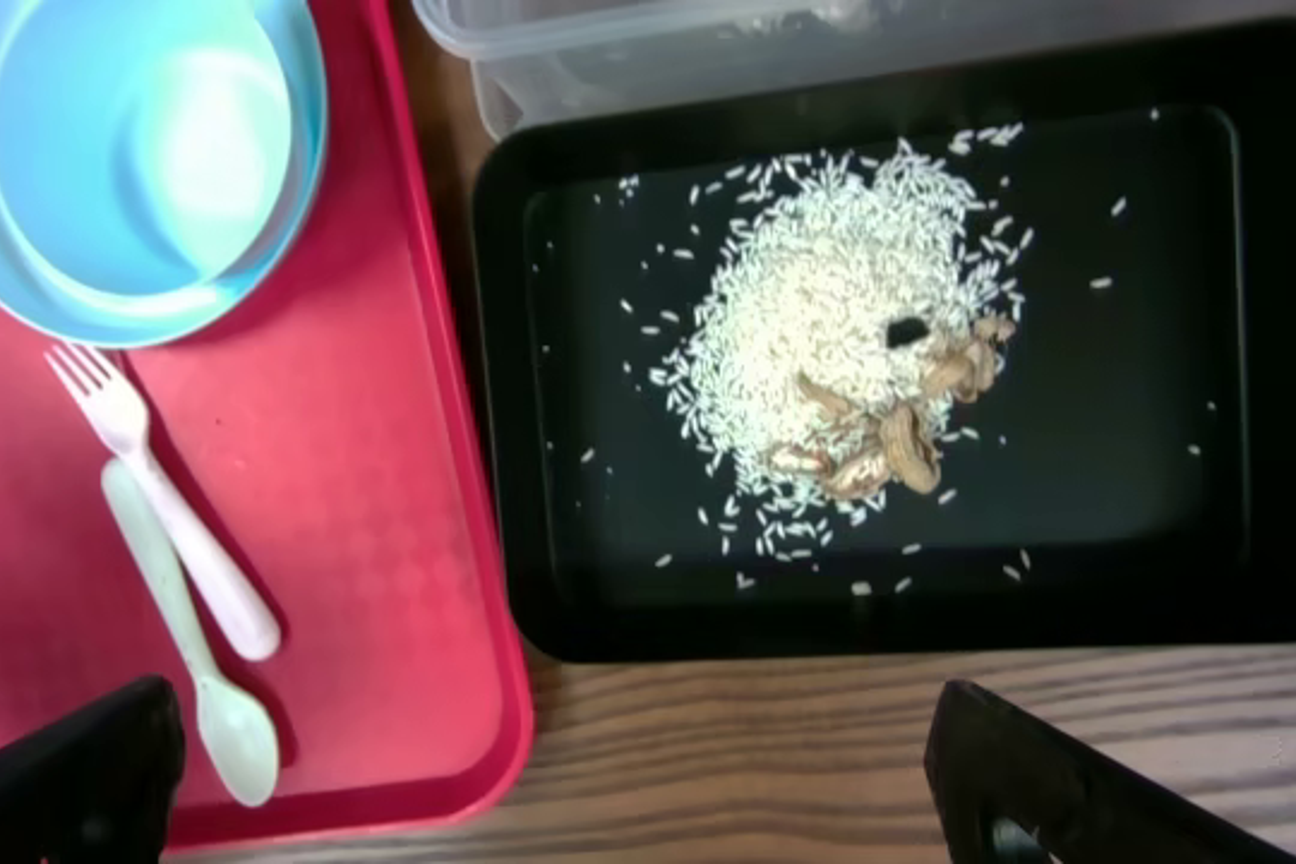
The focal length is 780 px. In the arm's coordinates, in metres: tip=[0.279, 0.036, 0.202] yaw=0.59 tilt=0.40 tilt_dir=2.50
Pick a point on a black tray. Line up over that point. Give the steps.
Black tray: pixel (1162, 363)
Where the gripper would land: (632, 492)
Error right in the picture ≈ 0.182 m
Error up in the picture ≈ 0.049 m
Picture right, in the arm's axes = (cos(yaw), sin(yaw)) = (cos(0.59), sin(0.59)) = (0.831, 0.556)
Picture up, in the arm's axes = (-sin(yaw), cos(yaw)) = (-0.556, 0.831)
Move = error right × picture right + error up × picture up = 0.182 × (0.831, 0.556) + 0.049 × (-0.556, 0.831) = (0.124, 0.142) m
Target = tip + move = (0.279, 0.036) + (0.124, 0.142) = (0.403, 0.178) m
Distance to move = √(0.124² + 0.142²) = 0.189 m
Already lined up (within 0.02 m)? 0.189 ≥ 0.02, so no
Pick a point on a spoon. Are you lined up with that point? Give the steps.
Spoon: pixel (238, 735)
Where the gripper would land: (632, 492)
Error right in the picture ≈ -0.165 m
Error up in the picture ≈ -0.106 m
Picture right, in the arm's axes = (cos(yaw), sin(yaw)) = (cos(0.59), sin(0.59)) = (0.831, 0.556)
Picture up, in the arm's axes = (-sin(yaw), cos(yaw)) = (-0.556, 0.831)
Move = error right × picture right + error up × picture up = -0.165 × (0.831, 0.556) + (-0.106) × (-0.556, 0.831) = (-0.078, -0.180) m
Target = tip + move = (0.279, 0.036) + (-0.078, -0.180) = (0.201, -0.144) m
Distance to move = √((-0.078)² + (-0.180)²) = 0.196 m
Lined up (within 0.02 m)? 0.196 ≥ 0.02, so no
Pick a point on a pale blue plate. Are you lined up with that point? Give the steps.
Pale blue plate: pixel (121, 224)
Where the gripper would land: (632, 492)
Error right in the picture ≈ -0.215 m
Error up in the picture ≈ 0.109 m
Picture right, in the arm's axes = (cos(yaw), sin(yaw)) = (cos(0.59), sin(0.59)) = (0.831, 0.556)
Picture up, in the arm's axes = (-sin(yaw), cos(yaw)) = (-0.556, 0.831)
Move = error right × picture right + error up × picture up = -0.215 × (0.831, 0.556) + 0.109 × (-0.556, 0.831) = (-0.239, -0.029) m
Target = tip + move = (0.279, 0.036) + (-0.239, -0.029) = (0.040, 0.007) m
Distance to move = √((-0.239)² + (-0.029)²) = 0.241 m
Lined up (within 0.02 m)? 0.241 ≥ 0.02, so no
